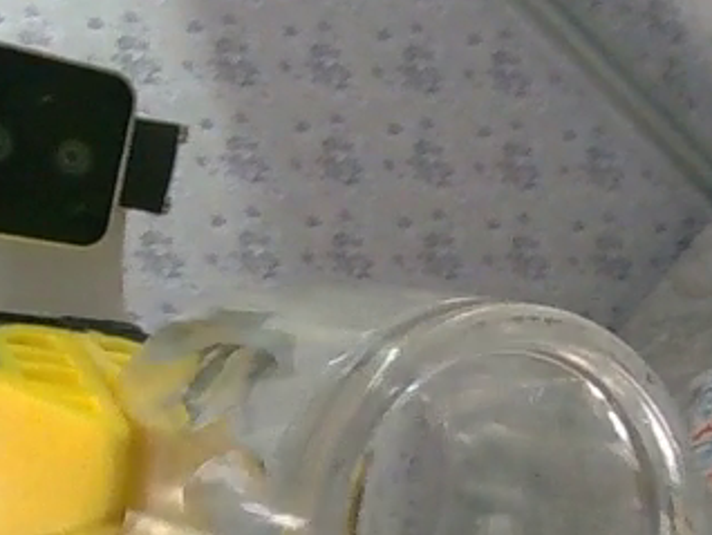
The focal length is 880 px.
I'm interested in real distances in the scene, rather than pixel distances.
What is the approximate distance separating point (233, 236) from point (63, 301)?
589 millimetres

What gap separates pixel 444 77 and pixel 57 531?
2.520 ft

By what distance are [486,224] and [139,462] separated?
74.6 cm

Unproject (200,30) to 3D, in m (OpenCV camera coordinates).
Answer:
(-0.141, -0.211, 0.802)

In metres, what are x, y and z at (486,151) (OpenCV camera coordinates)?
(0.121, -0.107, 0.856)

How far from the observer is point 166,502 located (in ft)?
0.375

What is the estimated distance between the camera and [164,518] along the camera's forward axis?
11.4 cm

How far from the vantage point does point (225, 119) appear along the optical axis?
0.802m

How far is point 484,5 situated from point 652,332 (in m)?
0.342

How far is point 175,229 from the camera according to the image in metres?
0.784

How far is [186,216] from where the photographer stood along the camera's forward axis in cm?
78.7

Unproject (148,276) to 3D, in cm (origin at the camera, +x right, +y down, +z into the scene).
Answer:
(-18.6, 0.8, 77.5)

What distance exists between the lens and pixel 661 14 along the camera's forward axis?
79.3cm

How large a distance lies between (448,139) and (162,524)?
0.758 metres

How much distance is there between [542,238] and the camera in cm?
86.4

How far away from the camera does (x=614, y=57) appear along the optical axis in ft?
2.853

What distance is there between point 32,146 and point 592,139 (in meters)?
0.750

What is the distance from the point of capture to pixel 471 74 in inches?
33.73
